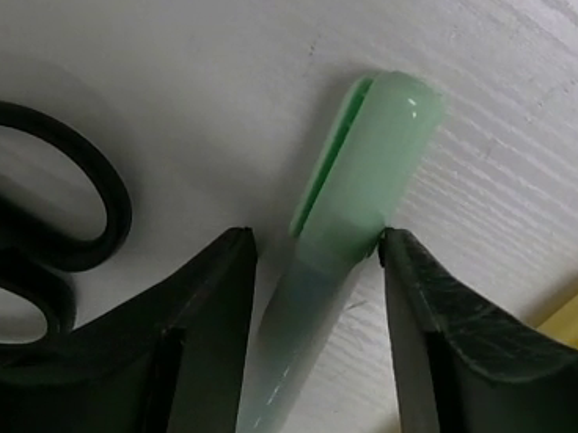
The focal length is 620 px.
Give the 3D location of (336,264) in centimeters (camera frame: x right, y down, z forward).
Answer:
(1.2, 1.2, 15.2)

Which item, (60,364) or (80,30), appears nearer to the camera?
(60,364)

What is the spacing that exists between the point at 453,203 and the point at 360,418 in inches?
2.59

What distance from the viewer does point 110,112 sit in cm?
14.3

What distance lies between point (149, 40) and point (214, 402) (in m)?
0.08

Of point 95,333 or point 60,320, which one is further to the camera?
point 60,320

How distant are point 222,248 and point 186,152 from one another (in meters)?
0.03

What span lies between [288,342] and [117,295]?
4.4cm

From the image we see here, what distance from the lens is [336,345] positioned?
16.4cm

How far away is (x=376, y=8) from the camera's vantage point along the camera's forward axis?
13.4 cm

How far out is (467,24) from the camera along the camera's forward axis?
13.5 cm

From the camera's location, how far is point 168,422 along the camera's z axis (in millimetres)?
79

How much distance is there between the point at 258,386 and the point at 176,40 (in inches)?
3.57

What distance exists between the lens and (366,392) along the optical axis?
16.9 centimetres

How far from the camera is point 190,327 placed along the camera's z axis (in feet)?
0.29

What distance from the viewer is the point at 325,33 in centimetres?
13.6

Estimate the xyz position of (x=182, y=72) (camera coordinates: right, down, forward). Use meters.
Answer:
(-0.024, -0.033, 0.140)

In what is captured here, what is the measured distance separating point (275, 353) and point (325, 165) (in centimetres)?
5.2

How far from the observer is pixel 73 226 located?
15.1cm

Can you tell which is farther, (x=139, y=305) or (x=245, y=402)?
(x=245, y=402)

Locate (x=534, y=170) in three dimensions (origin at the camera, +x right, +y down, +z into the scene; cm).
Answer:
(6.1, -1.1, 14.7)

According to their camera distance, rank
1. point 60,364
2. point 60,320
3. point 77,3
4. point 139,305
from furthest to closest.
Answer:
point 60,320 → point 77,3 → point 139,305 → point 60,364

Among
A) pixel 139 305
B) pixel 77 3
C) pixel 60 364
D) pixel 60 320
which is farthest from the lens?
pixel 60 320
